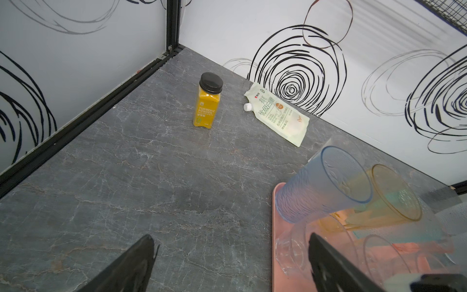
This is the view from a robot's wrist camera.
If the camera moved only as far as the white spouted pouch is away, would it still fall short of the turmeric bottle seen at (211, 83)? no
Suppose a sound pulse were emitted from the camera. Which would it hit sooner, the turmeric bottle seen at (211, 83) or the white spouted pouch? the turmeric bottle
